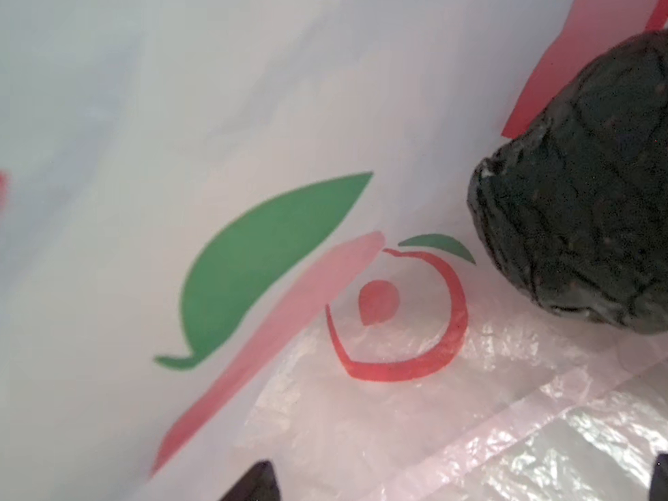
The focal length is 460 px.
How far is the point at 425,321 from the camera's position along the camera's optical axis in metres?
0.153

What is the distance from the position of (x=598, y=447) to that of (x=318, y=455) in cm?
9.9

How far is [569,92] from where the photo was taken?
0.085 meters

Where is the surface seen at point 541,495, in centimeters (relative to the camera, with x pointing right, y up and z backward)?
(6.3, -7.0, -13.5)

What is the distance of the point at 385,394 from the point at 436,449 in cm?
2.4

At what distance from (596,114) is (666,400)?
85mm

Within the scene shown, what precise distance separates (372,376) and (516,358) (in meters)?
0.052

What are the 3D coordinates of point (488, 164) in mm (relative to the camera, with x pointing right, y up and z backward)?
(36, 19, -101)

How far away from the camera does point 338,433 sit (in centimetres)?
17.5

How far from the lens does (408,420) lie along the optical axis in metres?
0.159

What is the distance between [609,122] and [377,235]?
0.306ft

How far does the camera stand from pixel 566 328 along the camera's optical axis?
0.417ft

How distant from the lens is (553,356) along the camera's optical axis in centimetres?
13.0

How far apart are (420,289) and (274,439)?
82 mm

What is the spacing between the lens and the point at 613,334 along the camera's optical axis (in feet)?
0.392

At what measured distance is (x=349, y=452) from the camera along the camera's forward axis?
0.173 m

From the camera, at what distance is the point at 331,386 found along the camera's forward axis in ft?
0.574

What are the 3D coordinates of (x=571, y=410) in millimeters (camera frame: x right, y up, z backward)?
(71, -45, -128)

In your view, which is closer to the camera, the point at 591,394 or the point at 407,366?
the point at 591,394
